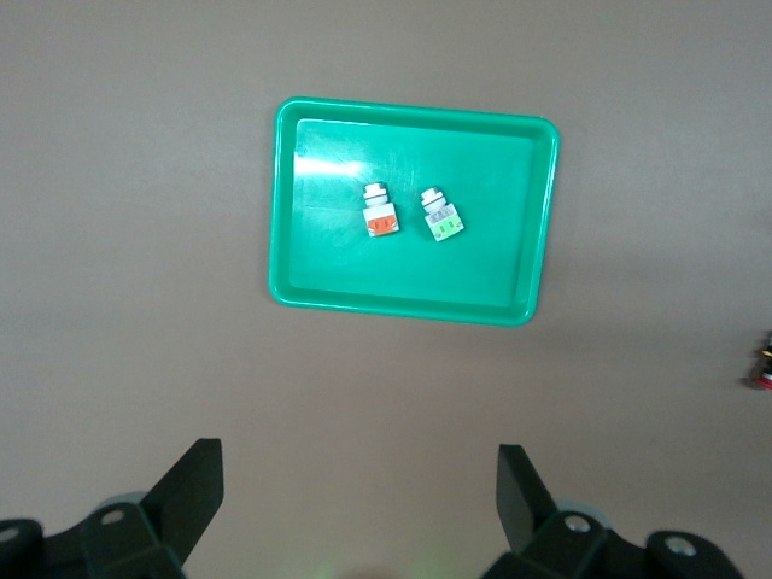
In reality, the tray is 338 mm wide.
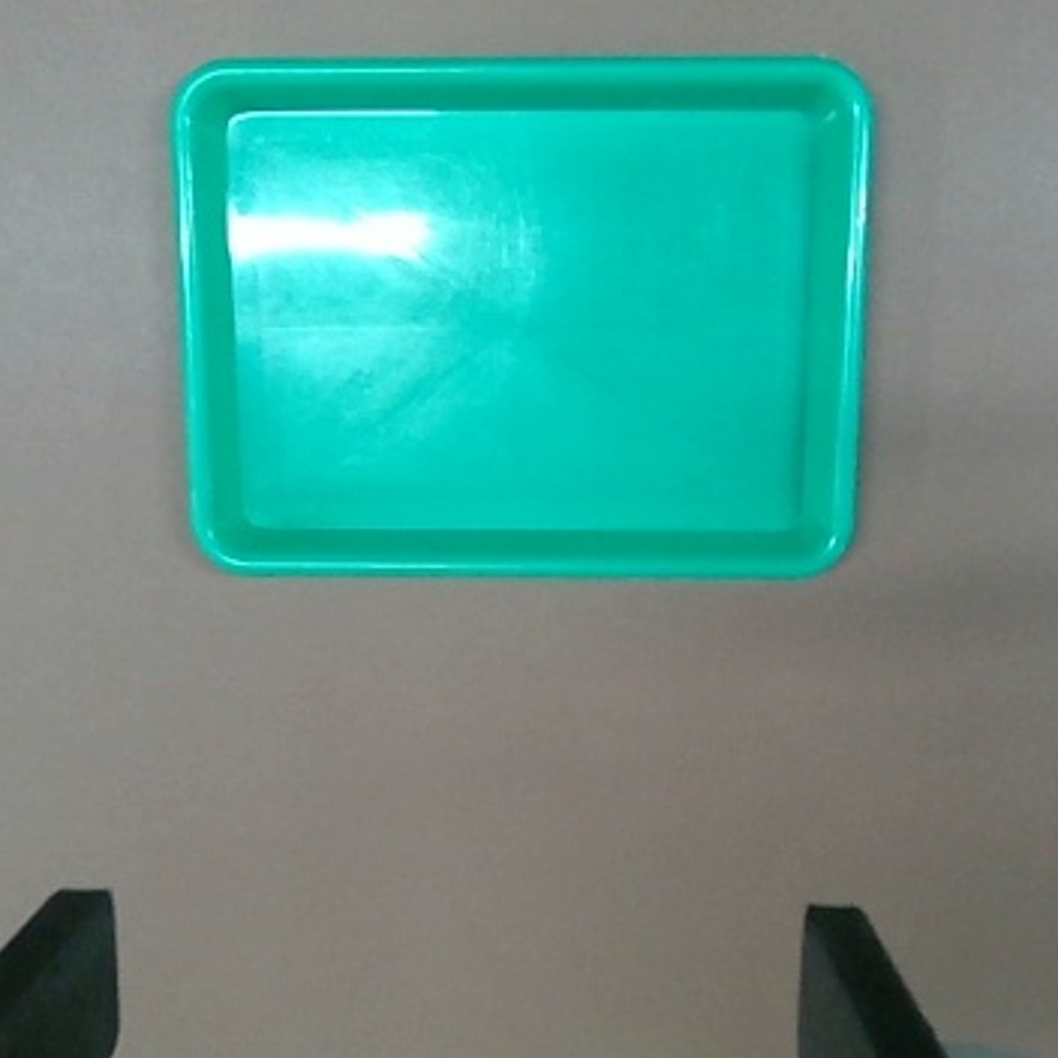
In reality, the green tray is 337 mm wide.
